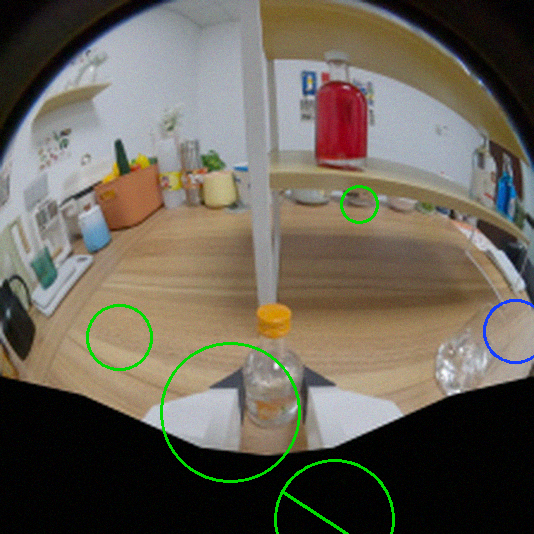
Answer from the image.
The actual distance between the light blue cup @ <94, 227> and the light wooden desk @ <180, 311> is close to 36.8 cm.
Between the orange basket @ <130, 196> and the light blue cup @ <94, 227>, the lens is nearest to the light blue cup.
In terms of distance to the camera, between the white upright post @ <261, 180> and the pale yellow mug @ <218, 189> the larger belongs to the pale yellow mug.
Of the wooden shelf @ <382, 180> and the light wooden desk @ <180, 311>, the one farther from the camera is the light wooden desk.
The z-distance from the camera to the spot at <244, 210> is 50.4 cm.
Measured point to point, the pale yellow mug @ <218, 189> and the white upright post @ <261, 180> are 43.7 cm apart.
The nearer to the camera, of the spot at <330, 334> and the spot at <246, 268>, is the spot at <330, 334>.
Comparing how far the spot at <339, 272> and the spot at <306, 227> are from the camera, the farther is the spot at <306, 227>.
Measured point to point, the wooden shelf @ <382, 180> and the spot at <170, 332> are 24.7 cm apart.
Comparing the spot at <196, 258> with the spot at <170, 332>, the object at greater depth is the spot at <196, 258>.
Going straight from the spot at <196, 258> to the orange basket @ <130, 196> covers 31.2 cm.
